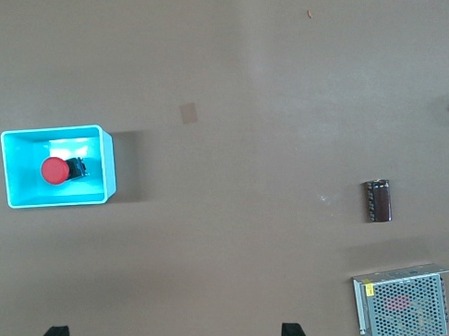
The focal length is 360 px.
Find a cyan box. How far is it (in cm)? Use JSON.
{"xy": [110, 162], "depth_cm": 54.0}
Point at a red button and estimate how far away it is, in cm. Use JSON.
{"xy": [54, 170], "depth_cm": 48.9}
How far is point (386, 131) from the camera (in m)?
0.539
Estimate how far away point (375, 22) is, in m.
0.524
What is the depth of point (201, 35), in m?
0.537
